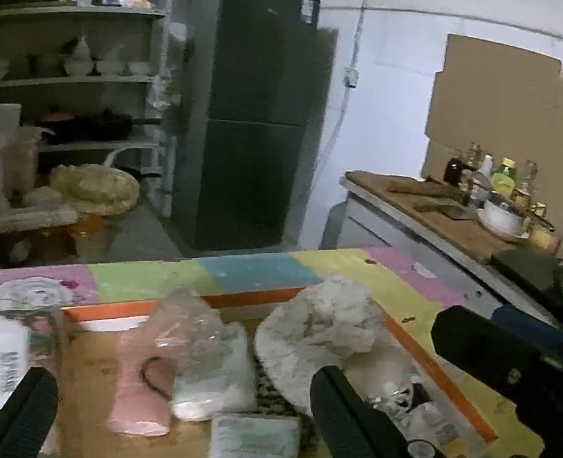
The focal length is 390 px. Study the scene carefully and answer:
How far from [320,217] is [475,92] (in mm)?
1194

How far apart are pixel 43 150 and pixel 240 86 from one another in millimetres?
991

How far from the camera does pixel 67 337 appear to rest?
0.270 m

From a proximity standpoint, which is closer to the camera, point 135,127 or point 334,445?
point 334,445

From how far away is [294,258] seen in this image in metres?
0.514

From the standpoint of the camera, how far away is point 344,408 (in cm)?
9.4

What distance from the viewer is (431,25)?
148.4 centimetres

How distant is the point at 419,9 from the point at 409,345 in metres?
1.705

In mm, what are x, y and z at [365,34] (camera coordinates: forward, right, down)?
(1819, 482, -997)

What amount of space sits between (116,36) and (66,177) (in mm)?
1004

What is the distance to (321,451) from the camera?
0.788 feet

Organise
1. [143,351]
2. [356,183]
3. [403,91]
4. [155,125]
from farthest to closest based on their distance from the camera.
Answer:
[155,125]
[403,91]
[356,183]
[143,351]

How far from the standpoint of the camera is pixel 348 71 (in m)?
1.946

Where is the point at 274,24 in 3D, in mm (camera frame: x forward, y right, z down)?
(1721, 16, -993)

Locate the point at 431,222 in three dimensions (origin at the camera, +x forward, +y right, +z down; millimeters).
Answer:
(1016, 415, -26)

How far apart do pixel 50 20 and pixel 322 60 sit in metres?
1.500

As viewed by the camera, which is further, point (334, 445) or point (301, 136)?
point (301, 136)

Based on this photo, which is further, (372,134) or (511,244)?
(372,134)

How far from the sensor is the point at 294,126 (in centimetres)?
209.1

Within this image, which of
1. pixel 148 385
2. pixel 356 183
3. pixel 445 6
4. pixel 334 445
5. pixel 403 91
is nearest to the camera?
pixel 334 445

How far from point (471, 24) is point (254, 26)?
3.255 ft

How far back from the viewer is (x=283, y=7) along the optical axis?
1687mm

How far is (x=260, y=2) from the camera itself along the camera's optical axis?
5.354 feet
